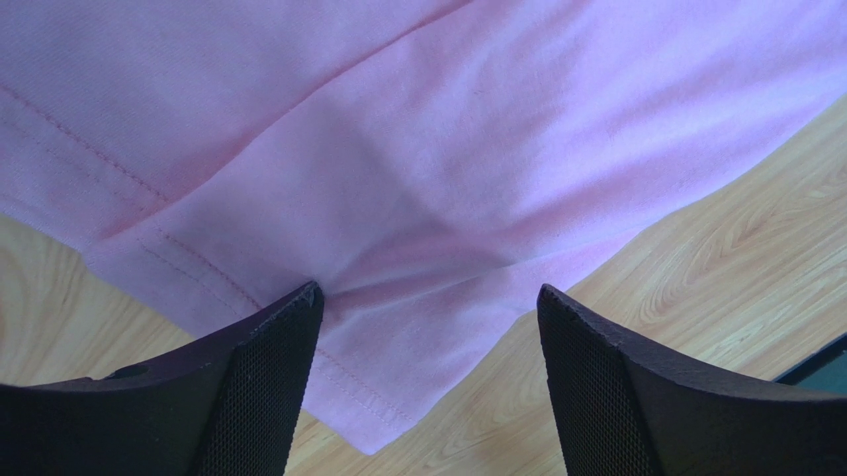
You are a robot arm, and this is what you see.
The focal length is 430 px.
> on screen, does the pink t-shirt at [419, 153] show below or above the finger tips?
above
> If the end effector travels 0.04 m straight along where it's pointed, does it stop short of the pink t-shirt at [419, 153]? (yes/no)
no
